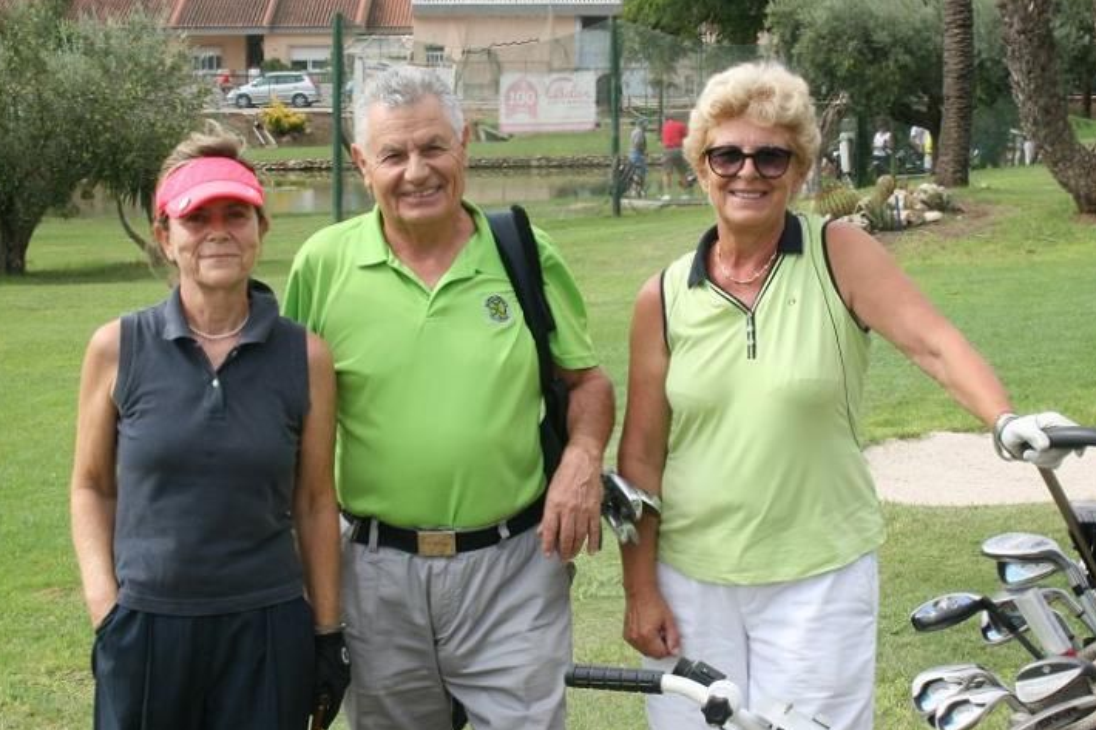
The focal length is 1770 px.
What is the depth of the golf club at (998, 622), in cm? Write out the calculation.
Opposite edges: (980, 624), (1024, 624)
Physical span ≈ 7.4 cm
Apparent span = 1024 - 980 = 44 px
Depth = focal length × physical span / apparent span = 1770 × 7.4 / 44 = 297.7 cm
